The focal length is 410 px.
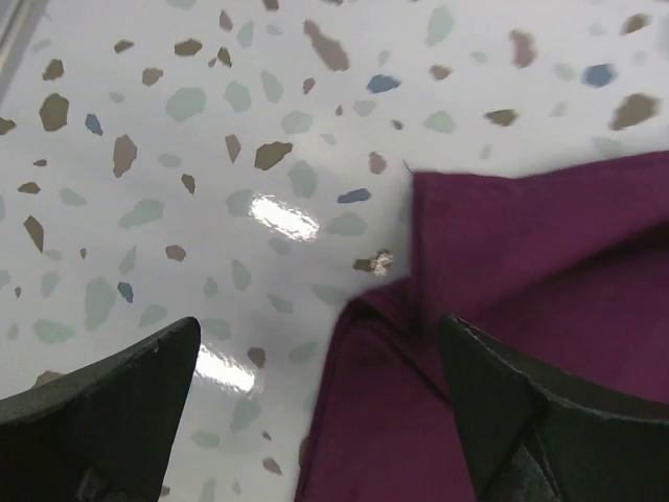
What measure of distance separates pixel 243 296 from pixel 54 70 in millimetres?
148

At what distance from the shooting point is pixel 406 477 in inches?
7.93

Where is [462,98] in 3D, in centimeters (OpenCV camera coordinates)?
(6.0, -7.8, 20.2)

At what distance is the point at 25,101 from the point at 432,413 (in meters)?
0.256

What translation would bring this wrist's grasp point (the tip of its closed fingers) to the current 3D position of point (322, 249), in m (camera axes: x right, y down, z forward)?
(-0.001, -0.027, 0.054)

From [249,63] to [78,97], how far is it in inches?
3.44

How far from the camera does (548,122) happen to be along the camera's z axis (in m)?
0.202

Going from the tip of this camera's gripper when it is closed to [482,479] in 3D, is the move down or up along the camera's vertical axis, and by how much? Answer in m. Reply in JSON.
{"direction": "down", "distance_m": 0.035}

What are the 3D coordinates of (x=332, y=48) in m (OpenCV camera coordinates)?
(-0.004, -0.103, 0.202)

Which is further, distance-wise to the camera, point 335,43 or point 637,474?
point 335,43

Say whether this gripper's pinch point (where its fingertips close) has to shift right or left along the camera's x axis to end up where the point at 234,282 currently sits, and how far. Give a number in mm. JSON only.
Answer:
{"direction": "left", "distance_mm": 45}

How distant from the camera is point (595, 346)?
0.200 m

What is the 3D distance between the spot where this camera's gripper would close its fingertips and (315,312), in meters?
0.055

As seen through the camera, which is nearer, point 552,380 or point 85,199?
point 552,380

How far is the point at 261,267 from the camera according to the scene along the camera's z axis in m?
0.203

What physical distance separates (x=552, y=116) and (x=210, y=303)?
19.5cm

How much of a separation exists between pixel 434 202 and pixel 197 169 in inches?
4.69

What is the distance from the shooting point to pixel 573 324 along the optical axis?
20.1 centimetres

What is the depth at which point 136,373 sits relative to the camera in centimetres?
10.0

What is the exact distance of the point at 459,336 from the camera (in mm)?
123

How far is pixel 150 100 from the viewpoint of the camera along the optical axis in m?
0.202

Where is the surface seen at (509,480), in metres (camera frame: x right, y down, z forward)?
(0.037, 0.050, 0.090)

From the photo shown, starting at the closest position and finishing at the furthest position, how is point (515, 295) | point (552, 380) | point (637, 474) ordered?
1. point (637, 474)
2. point (552, 380)
3. point (515, 295)

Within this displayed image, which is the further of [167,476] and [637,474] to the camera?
[167,476]

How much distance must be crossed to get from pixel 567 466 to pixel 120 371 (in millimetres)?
93

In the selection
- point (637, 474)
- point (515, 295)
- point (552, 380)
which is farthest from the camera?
point (515, 295)

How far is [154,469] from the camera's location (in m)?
0.109
